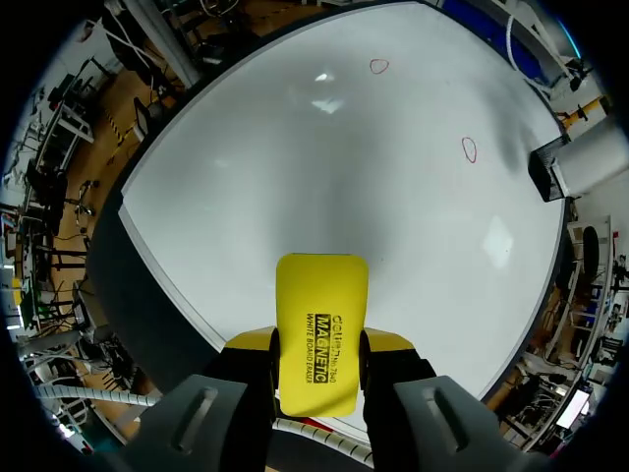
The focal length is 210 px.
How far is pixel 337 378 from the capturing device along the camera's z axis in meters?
0.099

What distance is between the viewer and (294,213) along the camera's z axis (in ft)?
0.598

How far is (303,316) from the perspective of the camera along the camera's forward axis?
4.01 inches

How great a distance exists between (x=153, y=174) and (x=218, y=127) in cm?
10.3

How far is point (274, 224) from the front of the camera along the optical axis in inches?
7.15

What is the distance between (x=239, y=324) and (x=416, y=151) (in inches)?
9.73

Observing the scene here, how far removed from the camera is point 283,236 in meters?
0.181

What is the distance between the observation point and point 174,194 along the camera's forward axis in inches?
7.27

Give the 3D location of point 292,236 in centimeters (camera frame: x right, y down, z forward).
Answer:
(-2.4, -0.4, 18.1)

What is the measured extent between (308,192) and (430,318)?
0.171 meters

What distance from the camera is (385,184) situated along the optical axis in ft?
0.603

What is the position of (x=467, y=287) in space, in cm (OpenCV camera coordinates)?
(15.8, 5.0, 17.7)

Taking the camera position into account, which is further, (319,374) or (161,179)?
(161,179)

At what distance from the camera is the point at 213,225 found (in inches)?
7.16

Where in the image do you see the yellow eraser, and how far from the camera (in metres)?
(319, 329), 0.101 metres

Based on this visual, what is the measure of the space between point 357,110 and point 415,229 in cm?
13.9

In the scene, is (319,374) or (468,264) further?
(468,264)
